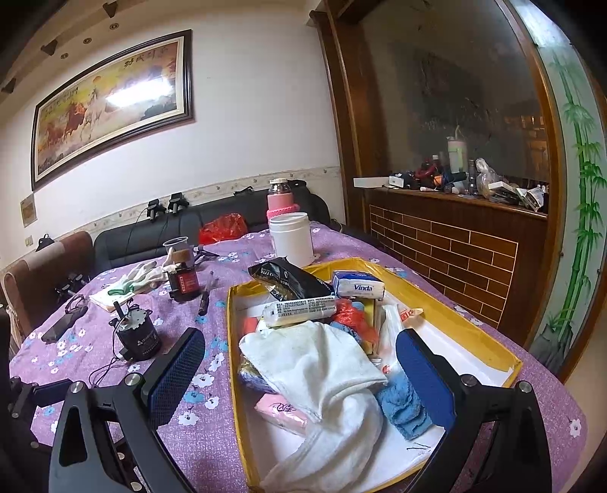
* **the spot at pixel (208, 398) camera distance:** 19.9 cm
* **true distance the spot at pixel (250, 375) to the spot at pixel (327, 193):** 188.5 cm
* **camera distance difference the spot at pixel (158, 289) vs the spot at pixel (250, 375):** 29.0 cm
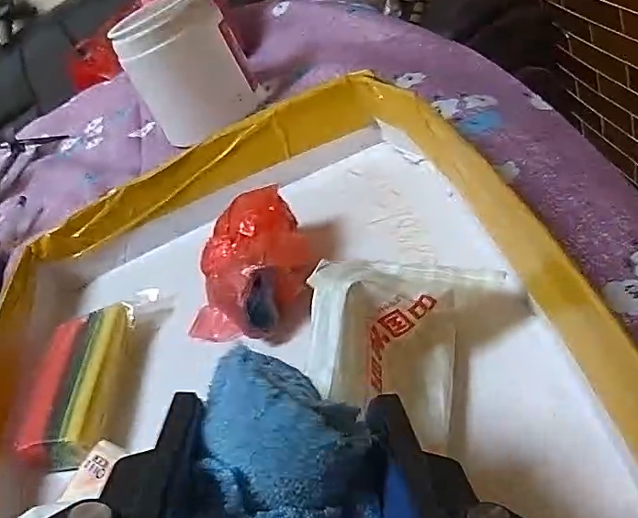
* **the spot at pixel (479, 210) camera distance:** 21.4 cm
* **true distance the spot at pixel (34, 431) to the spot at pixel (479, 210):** 20.8 cm
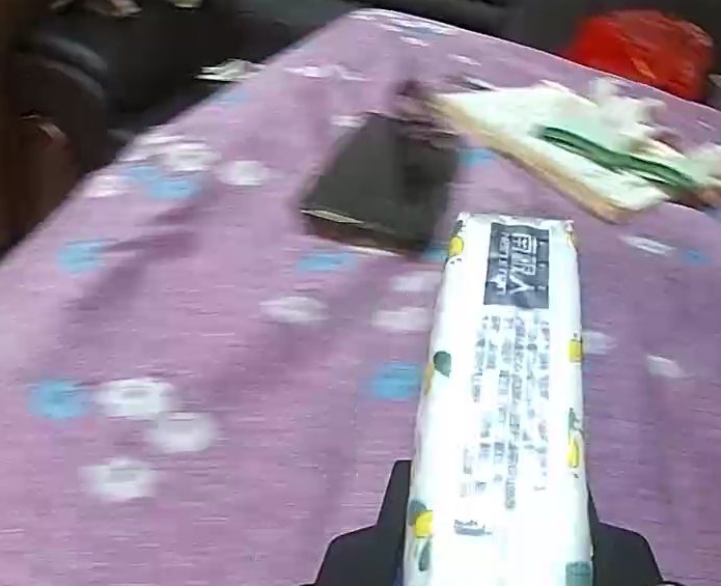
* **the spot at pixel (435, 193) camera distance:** 37.1 cm
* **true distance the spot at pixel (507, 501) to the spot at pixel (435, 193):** 29.9 cm
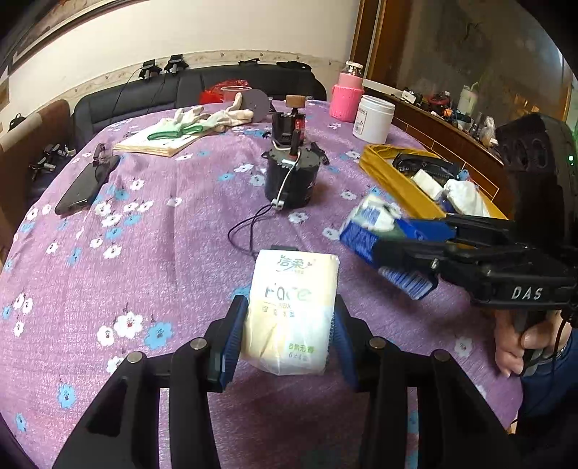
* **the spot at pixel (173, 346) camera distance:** 12.8 cm
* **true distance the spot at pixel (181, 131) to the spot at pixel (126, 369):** 44.1 cm
